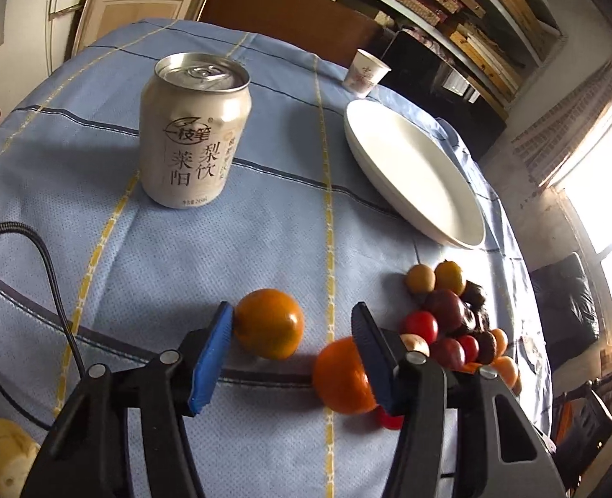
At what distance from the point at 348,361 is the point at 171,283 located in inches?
4.21

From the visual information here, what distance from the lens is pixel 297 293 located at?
6.65 inches

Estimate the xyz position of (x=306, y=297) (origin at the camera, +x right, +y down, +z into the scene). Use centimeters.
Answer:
(0.1, 3.3, 17.0)

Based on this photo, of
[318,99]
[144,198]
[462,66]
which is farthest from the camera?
[462,66]

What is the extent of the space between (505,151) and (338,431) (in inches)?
72.98

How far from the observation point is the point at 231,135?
12.5 cm

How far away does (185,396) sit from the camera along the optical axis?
0.060m

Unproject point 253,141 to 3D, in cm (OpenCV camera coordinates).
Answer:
(-4.9, -10.1, 22.3)

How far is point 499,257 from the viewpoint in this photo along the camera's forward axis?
34.9 cm

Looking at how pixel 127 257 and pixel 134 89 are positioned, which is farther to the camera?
pixel 134 89

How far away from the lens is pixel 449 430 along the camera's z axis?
0.524 feet

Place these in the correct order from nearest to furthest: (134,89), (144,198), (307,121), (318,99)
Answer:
(144,198) → (134,89) → (307,121) → (318,99)

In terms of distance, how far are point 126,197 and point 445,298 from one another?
256 mm

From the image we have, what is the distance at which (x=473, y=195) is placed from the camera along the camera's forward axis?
352 millimetres

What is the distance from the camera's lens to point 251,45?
0.365 meters

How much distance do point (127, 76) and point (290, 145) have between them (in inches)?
8.48

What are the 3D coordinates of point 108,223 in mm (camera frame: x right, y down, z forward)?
(-126, -16, 128)

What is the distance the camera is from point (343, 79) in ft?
1.448

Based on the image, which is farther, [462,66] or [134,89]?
[462,66]

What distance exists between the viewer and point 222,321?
0.101 metres

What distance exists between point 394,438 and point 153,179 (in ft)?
0.778

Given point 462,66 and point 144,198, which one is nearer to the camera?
point 144,198

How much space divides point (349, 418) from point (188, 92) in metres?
0.203
